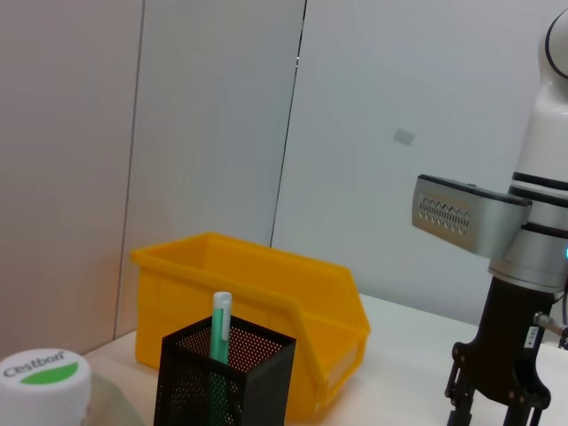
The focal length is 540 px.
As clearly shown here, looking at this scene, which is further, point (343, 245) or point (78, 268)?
point (343, 245)

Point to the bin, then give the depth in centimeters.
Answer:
(265, 292), 47.5 centimeters

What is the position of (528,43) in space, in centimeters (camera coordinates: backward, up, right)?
(-79.6, 25.2, 36.5)

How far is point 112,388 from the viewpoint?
41.0 cm

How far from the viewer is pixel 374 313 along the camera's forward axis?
810mm

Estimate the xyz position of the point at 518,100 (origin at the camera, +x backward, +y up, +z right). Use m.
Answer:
(-0.813, 0.171, 0.358)

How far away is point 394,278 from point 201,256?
39.8 cm

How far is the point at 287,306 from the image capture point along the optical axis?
0.47 metres

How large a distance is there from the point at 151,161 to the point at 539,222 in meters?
0.39

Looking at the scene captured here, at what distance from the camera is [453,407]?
1.857 ft

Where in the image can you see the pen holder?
(222, 381)

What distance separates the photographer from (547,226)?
0.39 metres

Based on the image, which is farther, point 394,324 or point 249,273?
point 394,324

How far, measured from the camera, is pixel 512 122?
819mm

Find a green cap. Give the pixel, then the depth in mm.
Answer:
(44, 375), 184 mm

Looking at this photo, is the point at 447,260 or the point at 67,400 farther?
the point at 447,260

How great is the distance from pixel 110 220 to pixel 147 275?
75 millimetres

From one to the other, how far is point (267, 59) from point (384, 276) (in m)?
0.40

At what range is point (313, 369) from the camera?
46.6cm

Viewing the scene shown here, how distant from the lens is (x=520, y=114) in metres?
0.81
